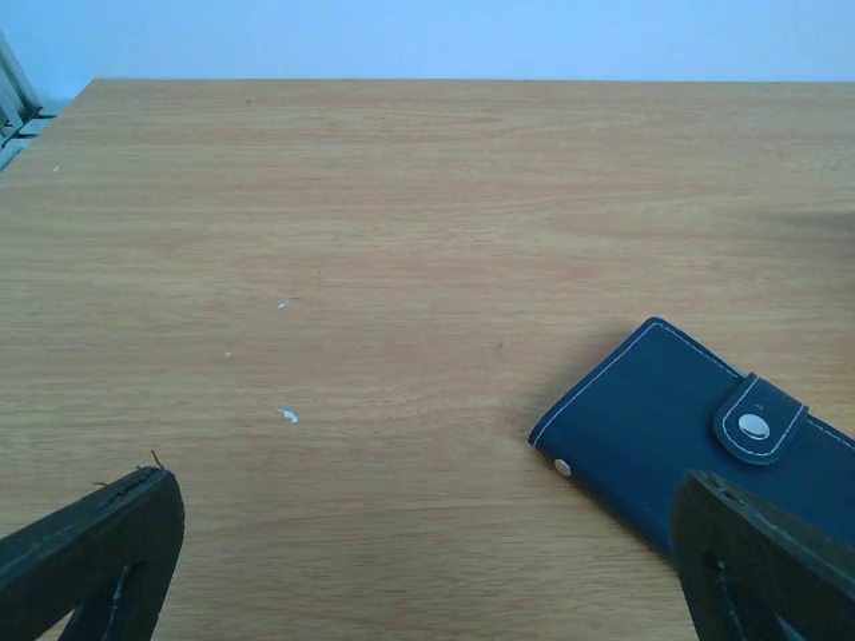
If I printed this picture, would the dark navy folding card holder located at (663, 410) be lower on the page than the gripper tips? nope
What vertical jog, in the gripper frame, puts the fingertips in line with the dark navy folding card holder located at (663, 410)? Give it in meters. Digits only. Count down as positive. 0.037
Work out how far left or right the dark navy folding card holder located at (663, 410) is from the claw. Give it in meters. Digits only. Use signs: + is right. 0.082
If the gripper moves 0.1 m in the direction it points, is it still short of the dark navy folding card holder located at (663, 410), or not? nope
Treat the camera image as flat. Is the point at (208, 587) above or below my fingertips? below
